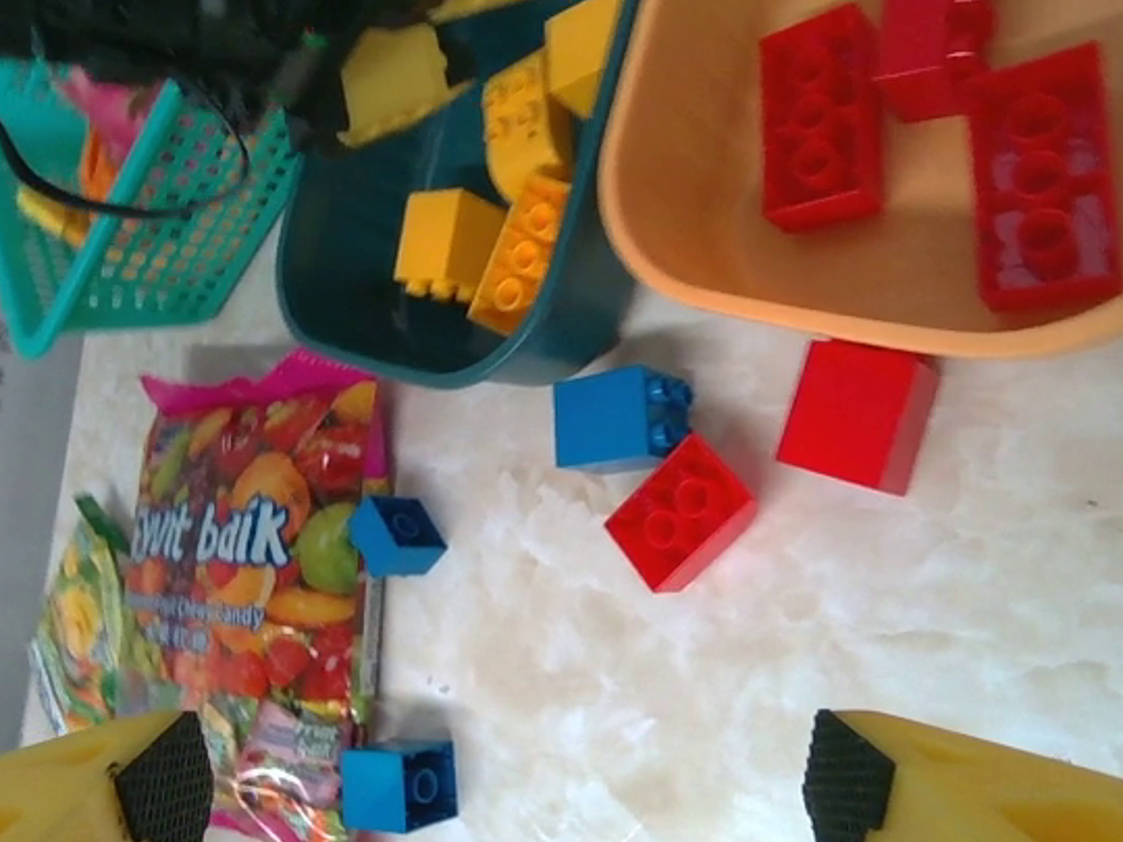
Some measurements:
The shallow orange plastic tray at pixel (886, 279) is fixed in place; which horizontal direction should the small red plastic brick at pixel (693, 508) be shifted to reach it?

right

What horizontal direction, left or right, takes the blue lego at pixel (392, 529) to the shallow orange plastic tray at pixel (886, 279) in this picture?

right

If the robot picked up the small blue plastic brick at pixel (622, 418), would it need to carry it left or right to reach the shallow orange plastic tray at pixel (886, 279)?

right

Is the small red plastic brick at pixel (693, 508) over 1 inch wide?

yes

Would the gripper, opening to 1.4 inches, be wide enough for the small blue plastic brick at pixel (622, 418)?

no

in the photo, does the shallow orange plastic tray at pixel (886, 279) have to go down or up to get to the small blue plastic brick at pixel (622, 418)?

down

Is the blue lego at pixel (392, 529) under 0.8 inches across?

no

